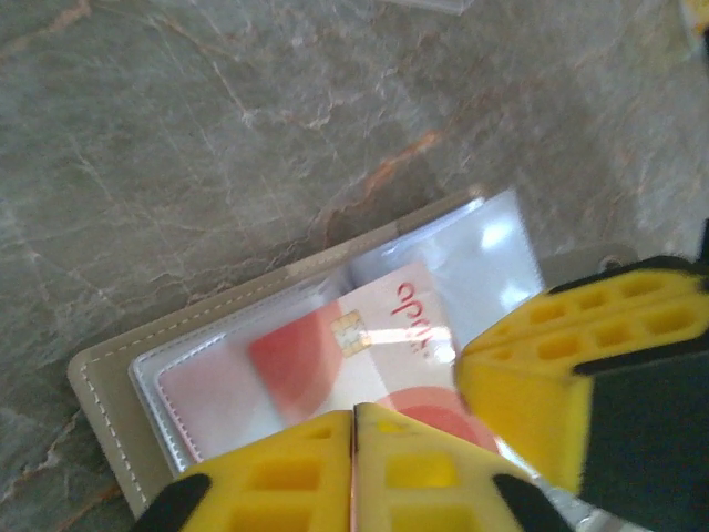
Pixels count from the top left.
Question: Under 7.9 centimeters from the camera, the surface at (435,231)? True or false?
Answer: false

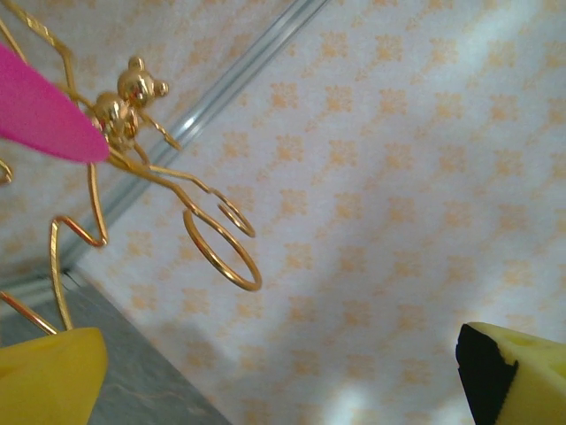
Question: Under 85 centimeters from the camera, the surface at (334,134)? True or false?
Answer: true

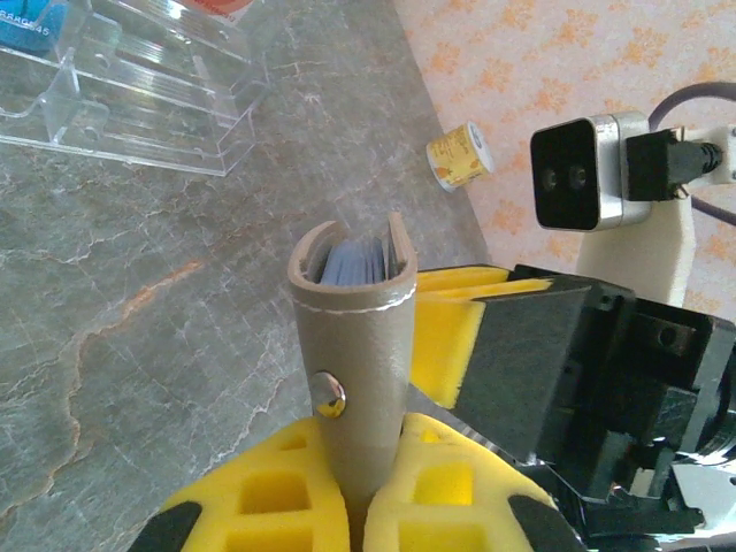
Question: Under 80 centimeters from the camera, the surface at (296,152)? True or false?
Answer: true

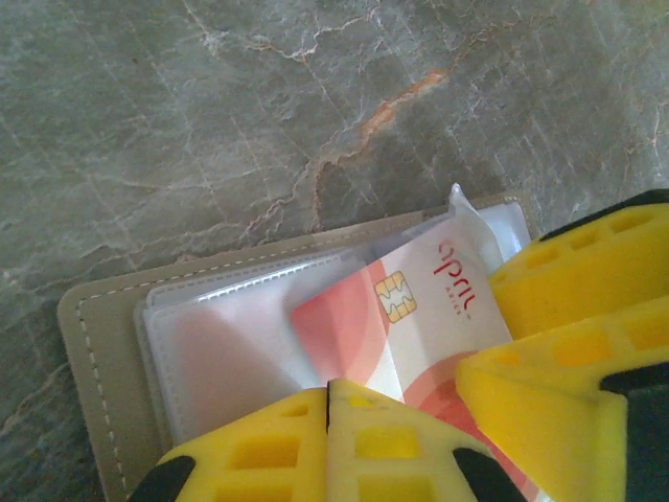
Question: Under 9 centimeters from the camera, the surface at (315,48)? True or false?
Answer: false

